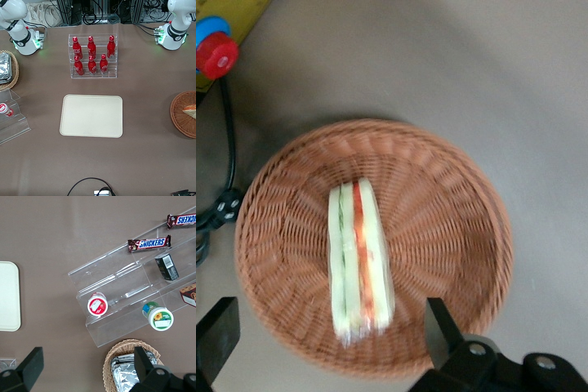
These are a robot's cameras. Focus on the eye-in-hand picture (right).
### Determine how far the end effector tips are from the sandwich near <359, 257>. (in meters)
0.134

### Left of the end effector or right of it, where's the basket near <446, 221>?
right

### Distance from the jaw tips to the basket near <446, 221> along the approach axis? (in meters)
0.199

